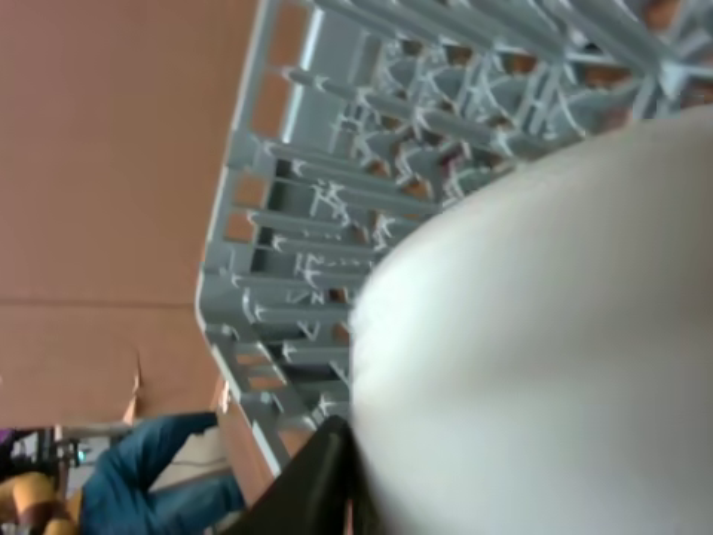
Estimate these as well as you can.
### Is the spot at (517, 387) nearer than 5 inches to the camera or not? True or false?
true

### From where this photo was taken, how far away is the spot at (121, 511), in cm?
148.8

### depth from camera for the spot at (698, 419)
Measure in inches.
2.5

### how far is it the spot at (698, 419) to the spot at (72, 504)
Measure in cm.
193.9

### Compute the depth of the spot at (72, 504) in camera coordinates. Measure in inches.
62.7

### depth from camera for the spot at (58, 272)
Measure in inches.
19.0

